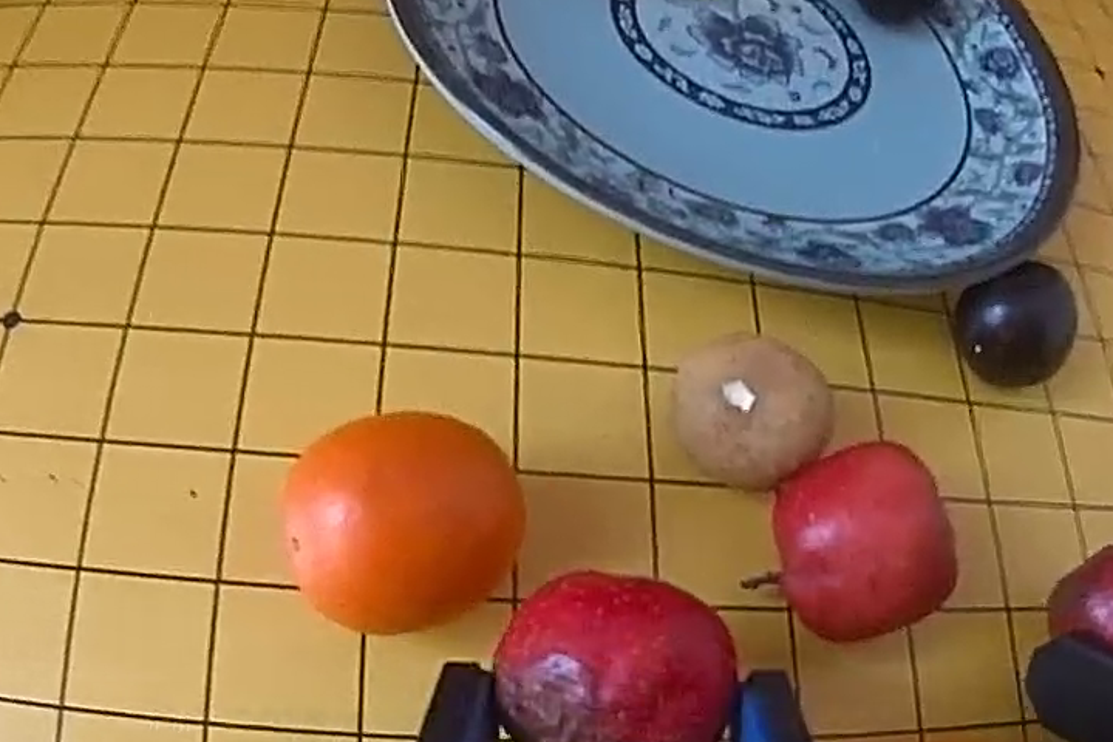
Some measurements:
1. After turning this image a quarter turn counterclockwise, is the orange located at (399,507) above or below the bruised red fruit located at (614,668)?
Below.
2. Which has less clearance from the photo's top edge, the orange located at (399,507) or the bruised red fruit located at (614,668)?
The orange.
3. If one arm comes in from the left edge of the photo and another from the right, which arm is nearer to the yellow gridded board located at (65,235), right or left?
Left.
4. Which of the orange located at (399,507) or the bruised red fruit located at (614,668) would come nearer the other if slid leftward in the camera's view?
The bruised red fruit.
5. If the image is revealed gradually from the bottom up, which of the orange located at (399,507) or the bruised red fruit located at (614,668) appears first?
The bruised red fruit.
